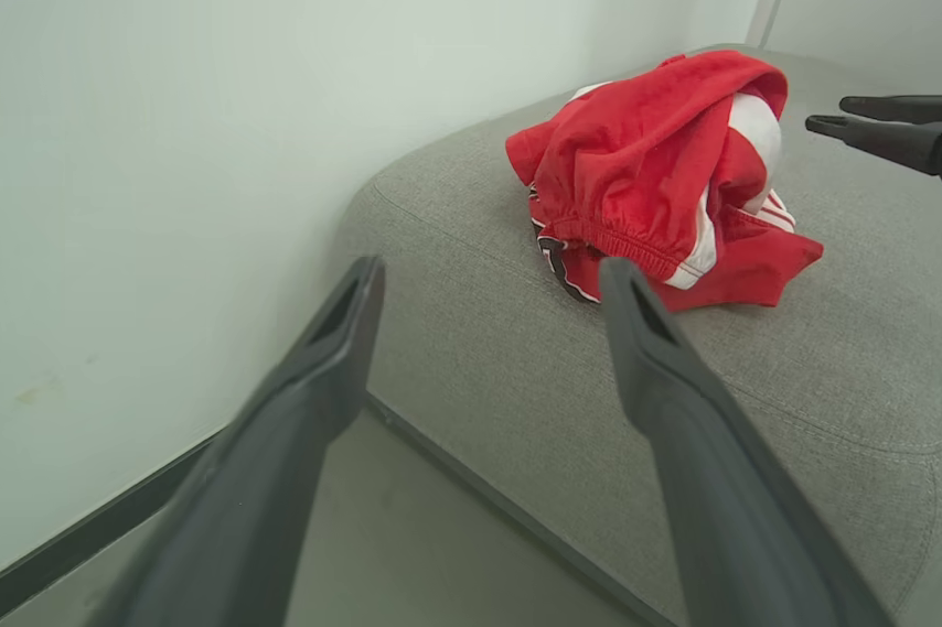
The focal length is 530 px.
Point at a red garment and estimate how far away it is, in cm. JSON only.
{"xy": [643, 168], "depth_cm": 31.4}
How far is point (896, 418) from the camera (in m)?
0.327
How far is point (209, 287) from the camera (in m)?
0.493
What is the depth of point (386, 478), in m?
0.612
